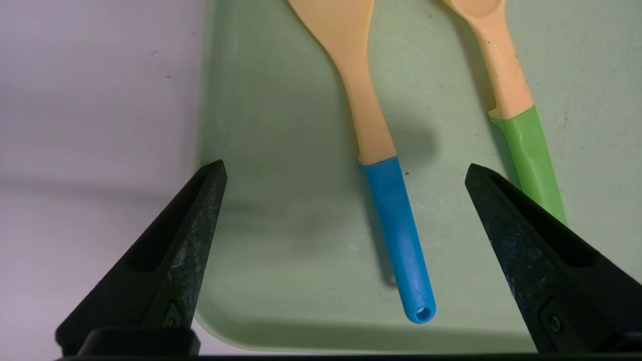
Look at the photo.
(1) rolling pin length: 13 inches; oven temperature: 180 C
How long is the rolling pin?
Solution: 13 inches
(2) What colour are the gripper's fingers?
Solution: The gripper's fingers are black.
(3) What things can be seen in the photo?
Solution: Two kitchen utensils, a tray and gripper fingers.
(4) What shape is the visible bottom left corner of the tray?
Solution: The bottom left corner of the tray is rounded.
